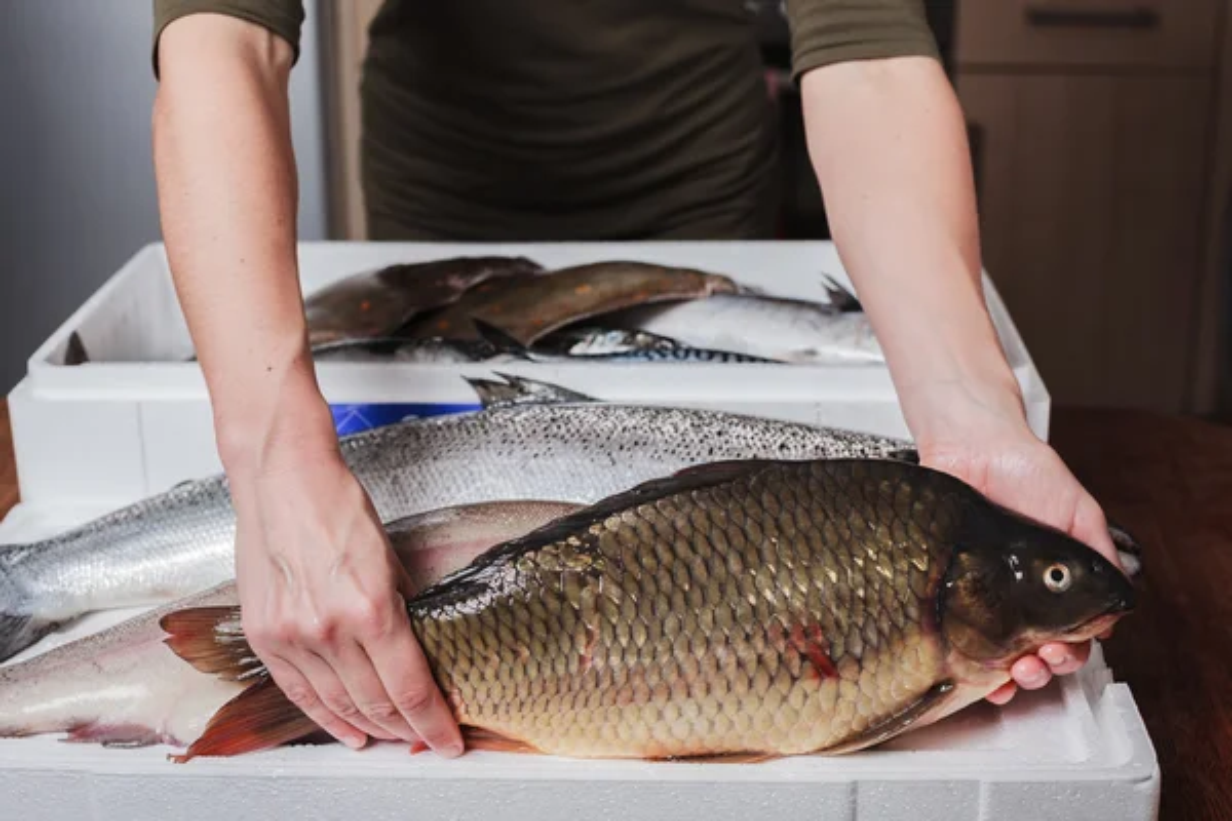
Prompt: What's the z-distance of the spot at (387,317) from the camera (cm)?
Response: 155.5 centimeters

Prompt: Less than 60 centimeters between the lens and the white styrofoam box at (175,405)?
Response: No

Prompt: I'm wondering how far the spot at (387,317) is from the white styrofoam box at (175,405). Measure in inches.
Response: 7.2 inches

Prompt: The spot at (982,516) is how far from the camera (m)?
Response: 1.102 meters

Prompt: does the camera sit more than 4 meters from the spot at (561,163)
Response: No

